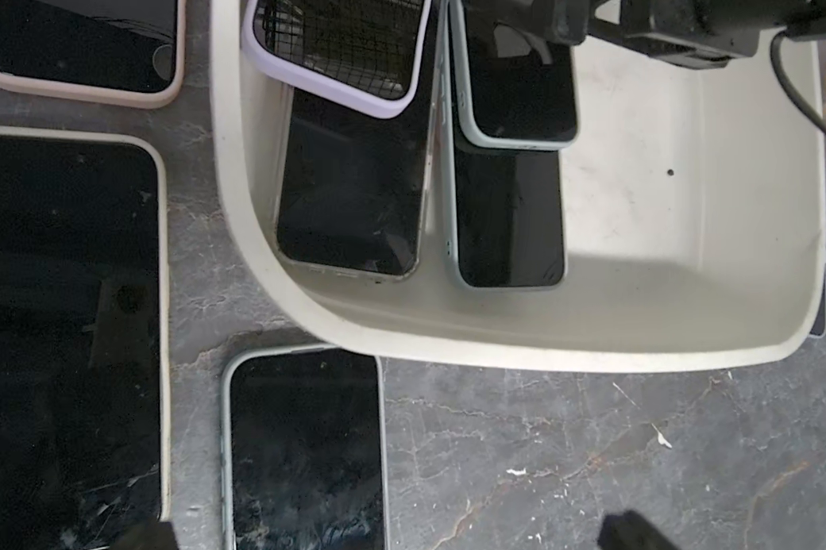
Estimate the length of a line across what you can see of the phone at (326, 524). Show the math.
Physical span ≈ 7.5 cm
Opposite edges: (224, 527), (387, 523)
Apparent span = √((387 - 224)² + (527 - 523)²) = 163 px
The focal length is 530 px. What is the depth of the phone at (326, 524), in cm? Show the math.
Distance from the camera = focal length · physical span / apparent span = 530 · 7.5 / 163 = 24.4 cm
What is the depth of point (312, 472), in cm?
24.1
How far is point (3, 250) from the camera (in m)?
0.194
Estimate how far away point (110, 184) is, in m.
0.211
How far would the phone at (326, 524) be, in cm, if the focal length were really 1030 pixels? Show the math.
Distance from the camera = focal length · physical span / apparent span = 1030 · 7.5 / 163 = 47.4 cm
